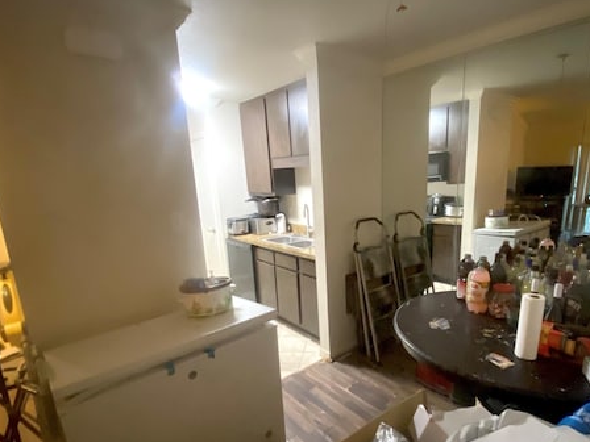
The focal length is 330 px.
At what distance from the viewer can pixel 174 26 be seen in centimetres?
183

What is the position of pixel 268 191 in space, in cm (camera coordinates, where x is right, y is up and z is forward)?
(-25, 28, 352)

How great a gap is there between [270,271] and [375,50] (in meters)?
2.04

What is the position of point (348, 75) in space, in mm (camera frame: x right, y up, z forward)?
(400, 1006, 2434)

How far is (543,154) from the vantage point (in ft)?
6.08

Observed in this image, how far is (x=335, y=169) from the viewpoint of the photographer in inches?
95.3

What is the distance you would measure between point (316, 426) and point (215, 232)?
9.55ft

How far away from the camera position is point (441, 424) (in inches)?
30.6

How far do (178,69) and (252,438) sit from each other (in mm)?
1902

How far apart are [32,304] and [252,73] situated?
83.9 inches

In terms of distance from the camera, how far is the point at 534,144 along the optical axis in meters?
1.90

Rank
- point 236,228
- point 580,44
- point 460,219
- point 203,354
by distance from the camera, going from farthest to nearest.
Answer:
point 236,228, point 460,219, point 580,44, point 203,354

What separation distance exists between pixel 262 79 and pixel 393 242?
1.76 meters

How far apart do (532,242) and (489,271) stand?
588 mm

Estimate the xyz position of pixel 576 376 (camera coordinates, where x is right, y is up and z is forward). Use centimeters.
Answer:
(88, -49, 90)

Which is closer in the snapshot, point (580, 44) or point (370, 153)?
point (580, 44)

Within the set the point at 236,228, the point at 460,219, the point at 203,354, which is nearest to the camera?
the point at 203,354

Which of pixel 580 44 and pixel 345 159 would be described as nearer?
pixel 580 44

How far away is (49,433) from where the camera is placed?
1419 millimetres

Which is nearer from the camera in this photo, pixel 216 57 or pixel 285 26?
pixel 285 26

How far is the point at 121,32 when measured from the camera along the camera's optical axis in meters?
1.71

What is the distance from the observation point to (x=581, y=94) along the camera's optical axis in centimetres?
171

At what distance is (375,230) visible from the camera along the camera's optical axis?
2.72 meters
